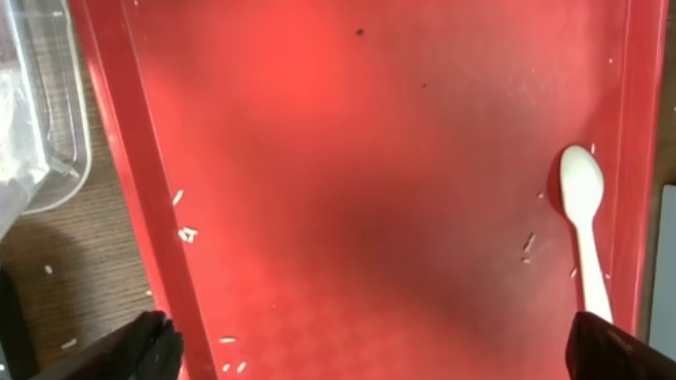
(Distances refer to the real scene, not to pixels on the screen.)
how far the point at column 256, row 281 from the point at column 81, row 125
0.101 m

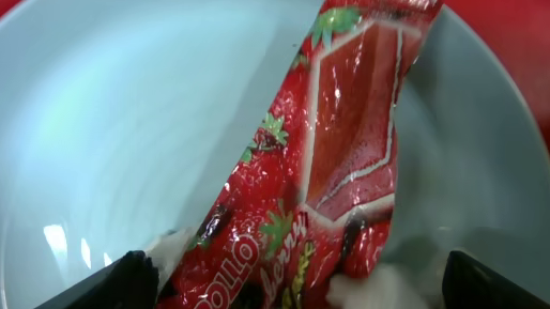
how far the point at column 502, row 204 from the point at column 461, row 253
0.032 m

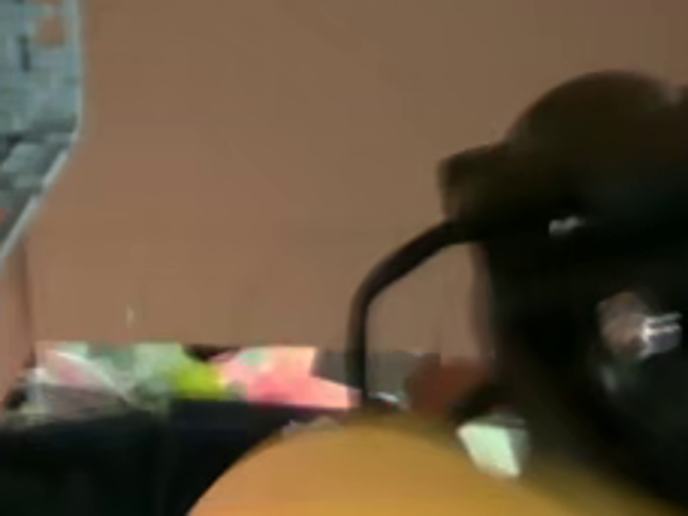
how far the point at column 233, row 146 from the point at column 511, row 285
0.839 m

